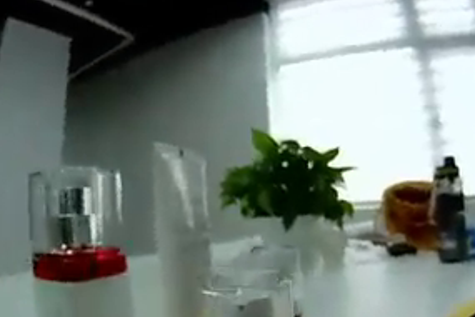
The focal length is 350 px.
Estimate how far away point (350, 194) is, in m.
2.30
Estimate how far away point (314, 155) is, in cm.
99.6
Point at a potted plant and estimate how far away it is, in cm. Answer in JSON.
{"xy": [290, 182], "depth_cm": 92.6}
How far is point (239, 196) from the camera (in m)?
1.03
